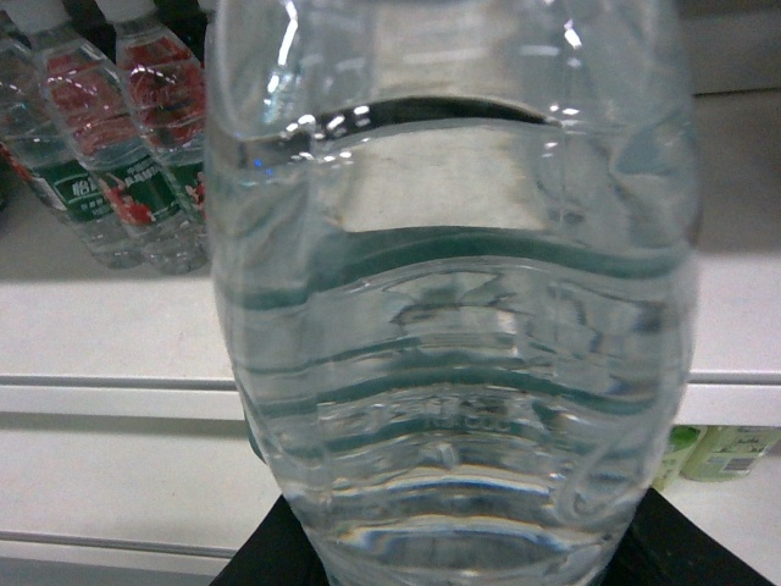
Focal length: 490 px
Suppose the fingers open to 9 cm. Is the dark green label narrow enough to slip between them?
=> yep
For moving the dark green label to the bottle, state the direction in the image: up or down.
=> up
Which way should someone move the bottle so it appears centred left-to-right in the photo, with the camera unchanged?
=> right
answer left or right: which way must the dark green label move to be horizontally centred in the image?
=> right
